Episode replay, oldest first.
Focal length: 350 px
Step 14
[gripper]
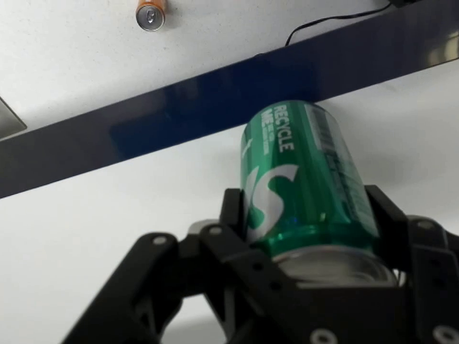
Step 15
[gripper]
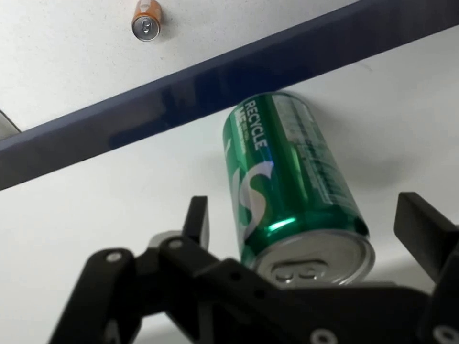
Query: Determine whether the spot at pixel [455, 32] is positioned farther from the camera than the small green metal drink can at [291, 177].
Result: yes
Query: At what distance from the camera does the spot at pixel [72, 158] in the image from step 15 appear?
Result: about 23.0 cm
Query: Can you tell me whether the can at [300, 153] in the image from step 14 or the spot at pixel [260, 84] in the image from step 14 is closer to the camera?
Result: the can at [300, 153] in the image from step 14
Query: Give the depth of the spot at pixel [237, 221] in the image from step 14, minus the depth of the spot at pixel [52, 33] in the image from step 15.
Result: -66.1 cm
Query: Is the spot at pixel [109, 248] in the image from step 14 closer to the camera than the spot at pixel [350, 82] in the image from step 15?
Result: no
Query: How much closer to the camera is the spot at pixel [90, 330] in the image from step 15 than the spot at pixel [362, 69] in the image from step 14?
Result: 12.6 cm
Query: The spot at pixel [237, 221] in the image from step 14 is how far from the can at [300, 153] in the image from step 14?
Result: about 3.9 cm
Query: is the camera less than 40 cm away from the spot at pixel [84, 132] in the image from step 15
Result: yes
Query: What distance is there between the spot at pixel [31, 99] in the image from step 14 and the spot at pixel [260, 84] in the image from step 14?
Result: about 88.3 cm
